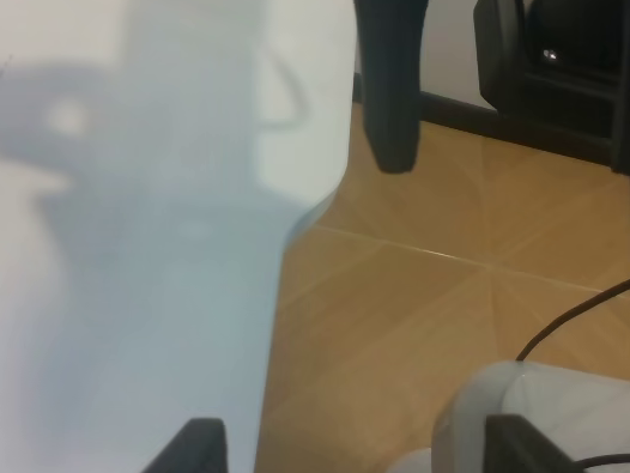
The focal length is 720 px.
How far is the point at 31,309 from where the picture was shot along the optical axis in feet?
0.901

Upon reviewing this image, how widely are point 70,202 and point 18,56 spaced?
0.083 m

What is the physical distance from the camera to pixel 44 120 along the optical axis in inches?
12.79

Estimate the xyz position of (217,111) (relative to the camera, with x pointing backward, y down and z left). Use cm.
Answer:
(-35.7, -6.0, 4.7)

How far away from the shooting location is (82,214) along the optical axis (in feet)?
0.997

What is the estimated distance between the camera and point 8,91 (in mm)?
328

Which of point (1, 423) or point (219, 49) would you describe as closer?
point (1, 423)

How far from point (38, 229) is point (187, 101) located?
10.0 centimetres

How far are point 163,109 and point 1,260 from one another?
107 mm

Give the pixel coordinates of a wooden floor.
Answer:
[429,313]

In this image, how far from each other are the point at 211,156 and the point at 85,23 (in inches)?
3.74

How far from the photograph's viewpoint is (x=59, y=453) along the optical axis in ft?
0.822

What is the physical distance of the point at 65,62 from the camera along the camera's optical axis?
34.7cm

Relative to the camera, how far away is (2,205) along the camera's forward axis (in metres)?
0.296

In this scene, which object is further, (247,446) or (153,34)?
(153,34)

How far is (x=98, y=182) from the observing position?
315mm

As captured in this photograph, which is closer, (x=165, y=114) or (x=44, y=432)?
(x=44, y=432)

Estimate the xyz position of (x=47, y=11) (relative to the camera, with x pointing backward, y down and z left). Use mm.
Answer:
(-361, -108, 129)
